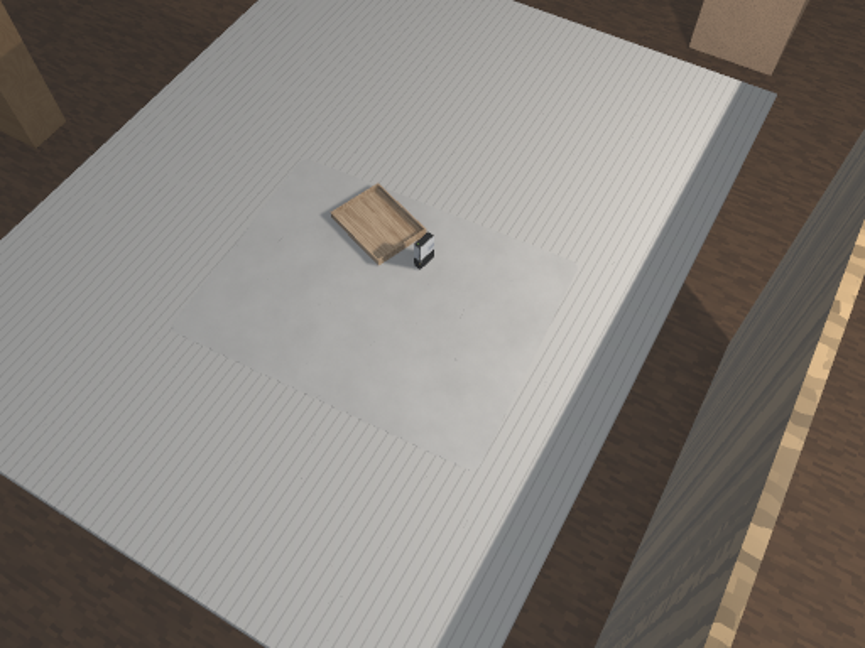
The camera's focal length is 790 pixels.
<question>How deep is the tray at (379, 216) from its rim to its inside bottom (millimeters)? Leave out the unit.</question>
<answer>11</answer>
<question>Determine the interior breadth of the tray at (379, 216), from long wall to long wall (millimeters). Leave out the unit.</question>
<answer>89</answer>
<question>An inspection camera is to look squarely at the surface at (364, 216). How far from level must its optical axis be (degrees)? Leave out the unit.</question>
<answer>90</answer>
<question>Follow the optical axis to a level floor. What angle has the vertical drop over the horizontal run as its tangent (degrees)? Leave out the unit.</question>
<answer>59</answer>
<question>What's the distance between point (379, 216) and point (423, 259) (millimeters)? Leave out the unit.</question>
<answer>121</answer>
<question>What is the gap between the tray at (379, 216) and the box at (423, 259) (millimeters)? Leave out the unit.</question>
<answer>30</answer>
